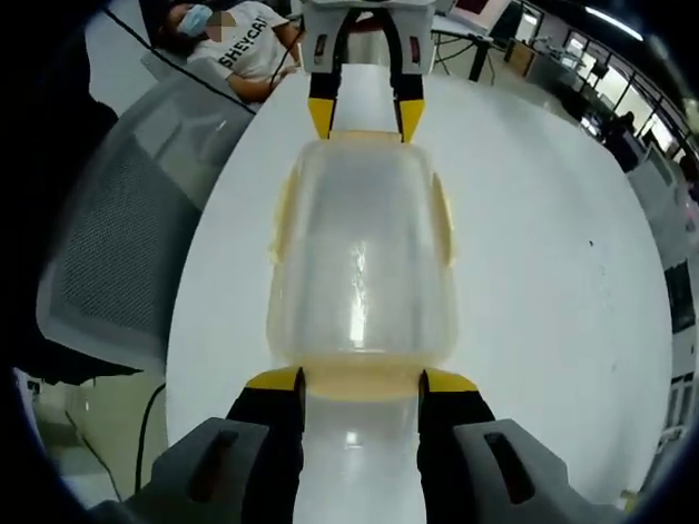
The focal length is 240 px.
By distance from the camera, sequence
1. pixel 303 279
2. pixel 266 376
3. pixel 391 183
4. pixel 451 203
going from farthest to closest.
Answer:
1. pixel 451 203
2. pixel 391 183
3. pixel 303 279
4. pixel 266 376

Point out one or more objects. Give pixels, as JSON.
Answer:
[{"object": "chair", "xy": [112, 253]}, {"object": "seated person", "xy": [230, 52]}]

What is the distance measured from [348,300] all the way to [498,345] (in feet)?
0.517

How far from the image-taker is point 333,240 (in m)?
0.181

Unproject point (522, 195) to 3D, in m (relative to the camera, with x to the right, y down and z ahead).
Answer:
(0.247, -0.098, 0.263)

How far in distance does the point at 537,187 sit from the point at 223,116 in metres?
0.528

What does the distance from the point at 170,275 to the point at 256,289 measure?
0.443 feet

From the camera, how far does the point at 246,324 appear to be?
206 mm

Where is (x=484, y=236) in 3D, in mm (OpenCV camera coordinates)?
(153, -30, 236)

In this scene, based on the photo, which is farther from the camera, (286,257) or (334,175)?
(334,175)

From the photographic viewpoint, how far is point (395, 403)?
0.174 meters

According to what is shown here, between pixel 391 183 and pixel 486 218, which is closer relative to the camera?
pixel 391 183

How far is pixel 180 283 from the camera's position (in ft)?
0.737

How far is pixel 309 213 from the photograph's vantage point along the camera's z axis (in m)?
0.194

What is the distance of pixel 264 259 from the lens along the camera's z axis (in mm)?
232

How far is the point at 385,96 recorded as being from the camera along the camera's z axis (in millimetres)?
361

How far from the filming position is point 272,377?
3.56 inches

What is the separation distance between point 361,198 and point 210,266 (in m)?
0.178
